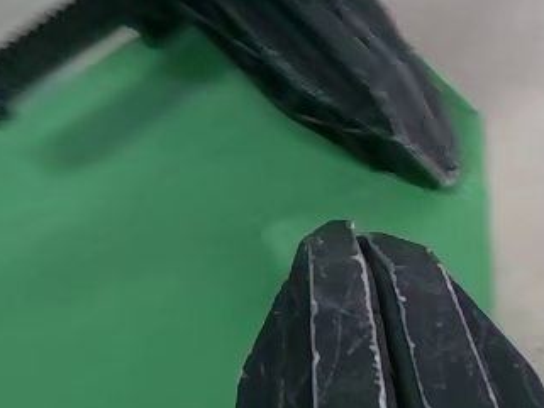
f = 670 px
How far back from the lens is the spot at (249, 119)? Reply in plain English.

From where the picture was taken, the spot at (249, 119) is about 16.0 cm away.

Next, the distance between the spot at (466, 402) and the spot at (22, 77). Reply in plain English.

The estimated distance from the spot at (22, 77) to the spot at (466, 402) is 12.1 cm.

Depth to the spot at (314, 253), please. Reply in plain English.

In camera coordinates, the spot at (314, 253) has a depth of 8.1 cm.

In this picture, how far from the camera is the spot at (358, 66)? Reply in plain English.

The estimated depth of the spot at (358, 66) from the camera is 13.6 cm.

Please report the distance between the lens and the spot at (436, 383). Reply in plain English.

The estimated depth of the spot at (436, 383) from the camera is 6.3 cm.

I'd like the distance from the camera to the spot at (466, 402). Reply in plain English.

The camera depth at the spot at (466, 402) is 6.2 cm.

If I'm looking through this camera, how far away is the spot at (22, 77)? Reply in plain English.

The camera depth at the spot at (22, 77) is 14.6 cm.

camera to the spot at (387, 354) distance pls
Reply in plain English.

The distance from the camera to the spot at (387, 354) is 6.7 cm.

